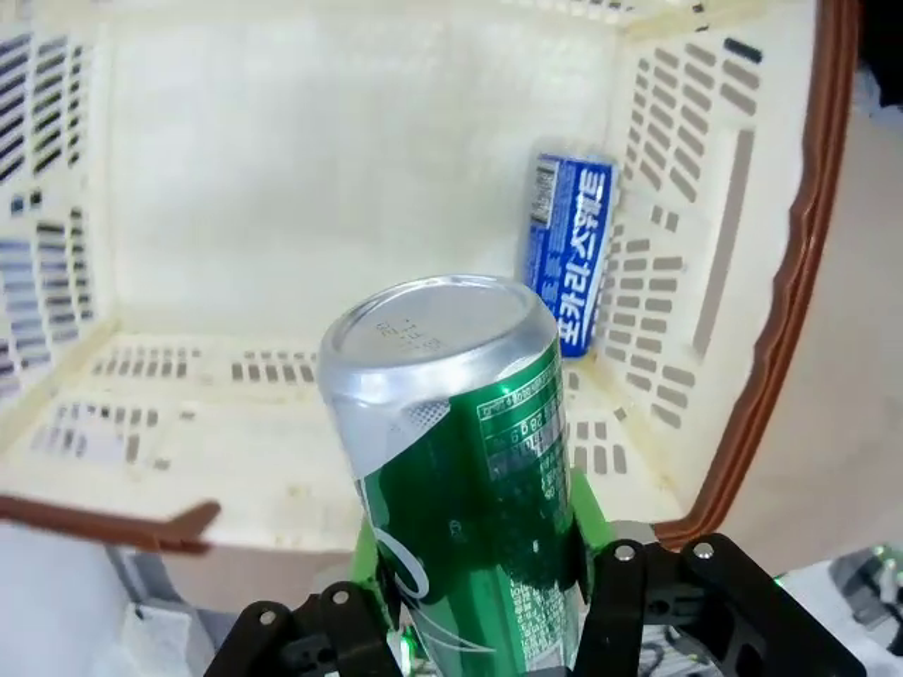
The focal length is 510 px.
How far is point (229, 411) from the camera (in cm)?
26.8
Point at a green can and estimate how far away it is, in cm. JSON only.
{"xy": [459, 437], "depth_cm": 9.6}
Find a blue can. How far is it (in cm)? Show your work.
Location: (572, 254)
Opposite edges: (525, 249), (604, 261)
Span in pixels = √((604 − 525)² + (261 − 249)²) = 80 px
Physical span ≈ 5.2 cm
Depth = focal length × physical span ÷ span in pixels = 510 × 5.2 ÷ 80 = 33.1 cm
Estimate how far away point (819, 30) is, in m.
0.121
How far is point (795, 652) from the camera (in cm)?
6.7
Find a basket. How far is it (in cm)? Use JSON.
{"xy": [353, 141], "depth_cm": 30.3}
